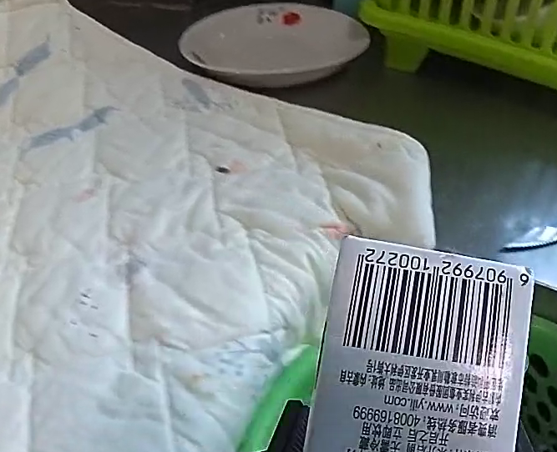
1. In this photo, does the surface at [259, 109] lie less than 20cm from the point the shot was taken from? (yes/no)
no
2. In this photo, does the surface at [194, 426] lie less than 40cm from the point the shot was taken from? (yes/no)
yes
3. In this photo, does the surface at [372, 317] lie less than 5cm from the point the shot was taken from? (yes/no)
no
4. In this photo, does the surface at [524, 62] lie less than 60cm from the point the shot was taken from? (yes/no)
yes
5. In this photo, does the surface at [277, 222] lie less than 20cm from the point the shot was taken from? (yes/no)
no
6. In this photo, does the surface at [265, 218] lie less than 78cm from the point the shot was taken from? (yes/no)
yes
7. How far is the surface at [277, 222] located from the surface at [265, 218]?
0.9cm
